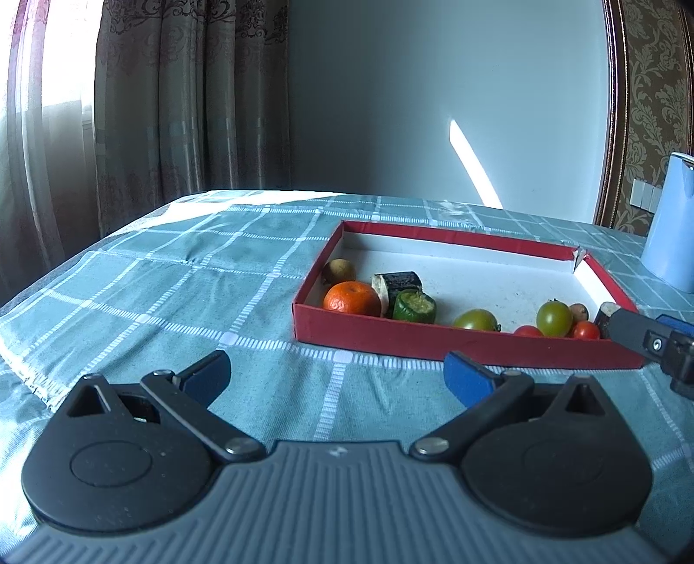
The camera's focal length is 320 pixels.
Operator: What's the depth to pixel (260, 113) in metres?
Robot: 1.097 metres
Operator: Pixel (260, 113) is how far from pixel (139, 309) in metres?
Robot: 1.061 metres
Operator: Depth of pixel (209, 273) from the viewer in metres?
Robot: 0.329 metres
